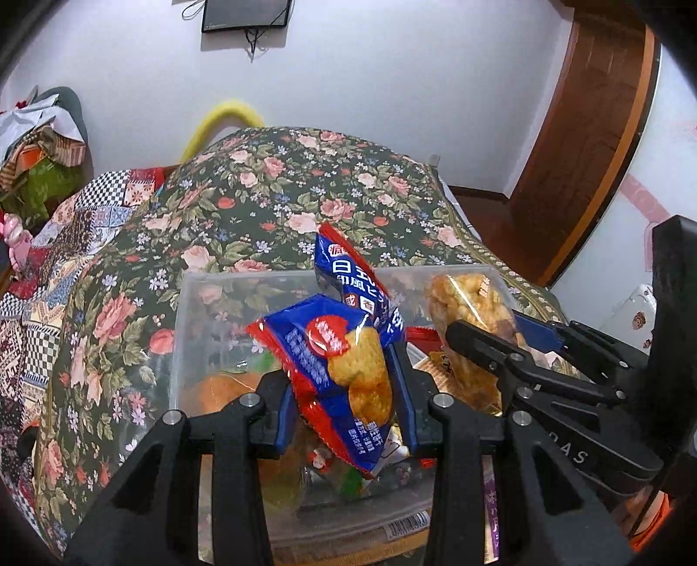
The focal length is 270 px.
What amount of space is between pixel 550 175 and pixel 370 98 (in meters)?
1.397

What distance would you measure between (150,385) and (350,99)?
147.5cm

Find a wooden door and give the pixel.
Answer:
(579, 143)

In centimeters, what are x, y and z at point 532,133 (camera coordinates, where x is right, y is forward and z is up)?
(143.2, 150.1, 115.8)

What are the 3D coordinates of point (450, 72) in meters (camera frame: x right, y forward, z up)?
(0.589, 1.127, 1.220)

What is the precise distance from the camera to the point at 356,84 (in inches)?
44.20

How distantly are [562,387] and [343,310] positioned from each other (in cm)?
9.8

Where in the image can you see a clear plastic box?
[218,279]

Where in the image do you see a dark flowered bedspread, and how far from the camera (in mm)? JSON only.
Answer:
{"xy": [270, 195], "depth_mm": 425}

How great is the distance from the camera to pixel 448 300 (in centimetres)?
14.9

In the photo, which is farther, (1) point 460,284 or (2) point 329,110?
(2) point 329,110

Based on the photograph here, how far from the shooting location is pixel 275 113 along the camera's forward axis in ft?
3.725

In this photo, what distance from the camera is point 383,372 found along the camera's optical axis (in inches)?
3.76

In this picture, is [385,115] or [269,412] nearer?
[269,412]

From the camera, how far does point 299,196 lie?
17.44 inches

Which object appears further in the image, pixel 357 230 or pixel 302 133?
pixel 302 133

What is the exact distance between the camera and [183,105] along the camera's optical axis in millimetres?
912

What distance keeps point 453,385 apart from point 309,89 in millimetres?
1420

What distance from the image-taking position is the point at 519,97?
1.281 meters

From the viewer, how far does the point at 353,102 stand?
1.202 metres

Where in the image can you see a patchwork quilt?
(56, 244)
